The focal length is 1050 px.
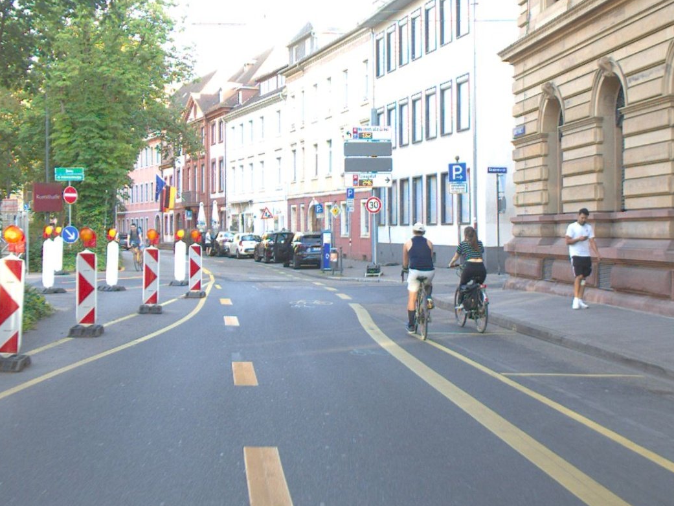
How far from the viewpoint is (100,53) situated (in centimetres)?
3794

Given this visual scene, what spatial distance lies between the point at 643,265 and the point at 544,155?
635cm

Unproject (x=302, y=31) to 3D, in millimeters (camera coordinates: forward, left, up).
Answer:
(66026, 2184, 13386)

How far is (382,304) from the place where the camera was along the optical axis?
22610 millimetres

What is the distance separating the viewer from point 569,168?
2257 cm

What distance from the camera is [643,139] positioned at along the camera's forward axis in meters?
18.8

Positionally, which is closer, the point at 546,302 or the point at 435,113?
the point at 546,302

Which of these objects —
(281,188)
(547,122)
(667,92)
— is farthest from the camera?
(281,188)

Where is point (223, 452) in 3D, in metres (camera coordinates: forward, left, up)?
(7.21, 0.78, -1.31)

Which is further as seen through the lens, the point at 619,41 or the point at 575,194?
the point at 575,194

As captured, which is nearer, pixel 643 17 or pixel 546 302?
pixel 643 17

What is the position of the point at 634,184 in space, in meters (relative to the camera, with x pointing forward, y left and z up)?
(19.15, -5.43, 1.19)

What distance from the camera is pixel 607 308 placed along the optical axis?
18330mm

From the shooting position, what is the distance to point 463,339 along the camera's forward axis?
15.6 metres

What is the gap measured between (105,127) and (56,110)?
8884 millimetres

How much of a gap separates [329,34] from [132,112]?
61.8 feet

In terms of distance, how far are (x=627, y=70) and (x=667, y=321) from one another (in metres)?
5.36

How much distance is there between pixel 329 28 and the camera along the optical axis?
63.3 metres

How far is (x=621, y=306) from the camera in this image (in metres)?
18.8

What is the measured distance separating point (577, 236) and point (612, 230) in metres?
1.87

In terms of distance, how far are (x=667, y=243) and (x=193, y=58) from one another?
24810 millimetres

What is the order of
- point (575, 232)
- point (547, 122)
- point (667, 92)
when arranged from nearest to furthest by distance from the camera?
point (667, 92)
point (575, 232)
point (547, 122)

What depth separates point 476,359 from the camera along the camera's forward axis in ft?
42.7
